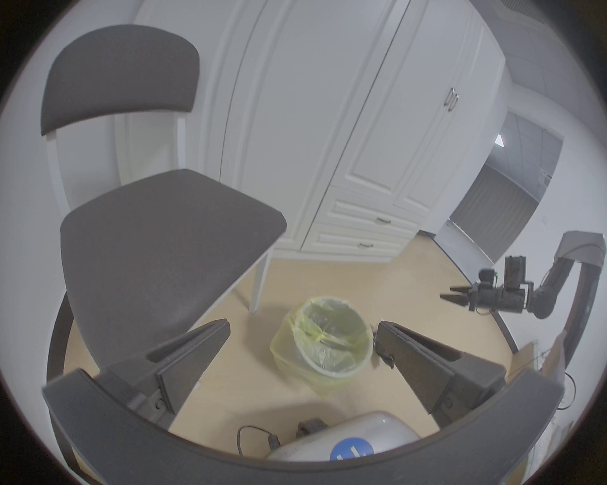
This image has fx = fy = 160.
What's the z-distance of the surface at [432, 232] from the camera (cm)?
200 centimeters
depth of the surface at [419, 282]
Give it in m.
1.15 meters
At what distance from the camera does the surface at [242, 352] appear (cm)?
47 centimeters
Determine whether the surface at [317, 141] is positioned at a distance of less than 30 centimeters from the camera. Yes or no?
no
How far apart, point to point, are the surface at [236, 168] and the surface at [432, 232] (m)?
2.58 meters
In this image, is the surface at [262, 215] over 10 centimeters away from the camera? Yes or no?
yes
